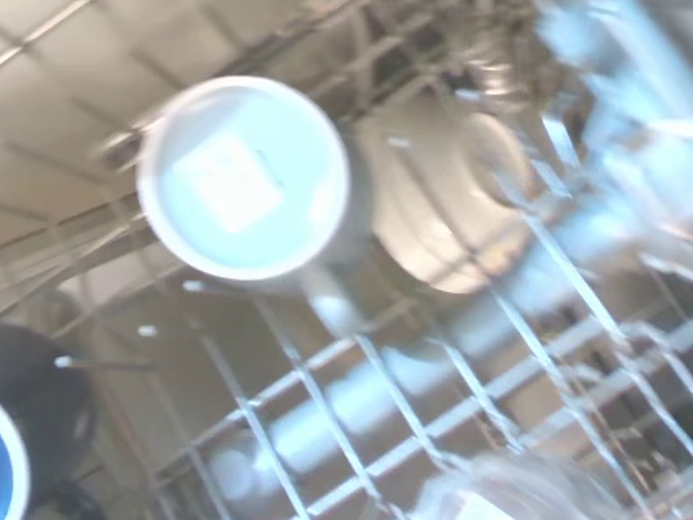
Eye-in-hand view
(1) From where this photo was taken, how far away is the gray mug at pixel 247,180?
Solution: 14.8 inches
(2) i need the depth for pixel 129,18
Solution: 16.0 inches
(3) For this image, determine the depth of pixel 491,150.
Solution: 17.9 inches
